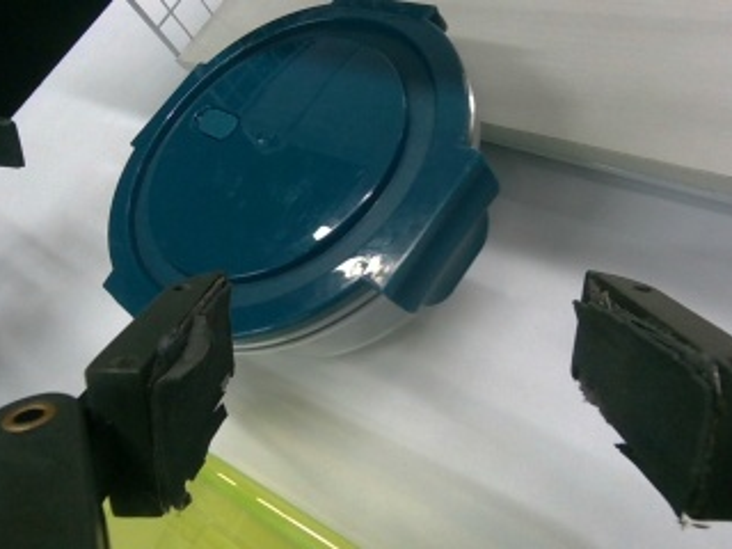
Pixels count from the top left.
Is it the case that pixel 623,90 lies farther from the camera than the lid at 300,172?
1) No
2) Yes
2)
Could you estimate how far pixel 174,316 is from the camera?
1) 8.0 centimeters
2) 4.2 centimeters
1)
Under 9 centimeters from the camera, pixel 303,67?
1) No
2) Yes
1)
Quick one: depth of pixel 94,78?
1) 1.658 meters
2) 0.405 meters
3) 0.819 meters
2)
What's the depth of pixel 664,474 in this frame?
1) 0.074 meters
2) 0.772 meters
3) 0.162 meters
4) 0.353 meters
1)
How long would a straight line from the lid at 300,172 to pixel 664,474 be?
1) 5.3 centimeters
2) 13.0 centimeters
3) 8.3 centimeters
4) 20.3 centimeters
2)
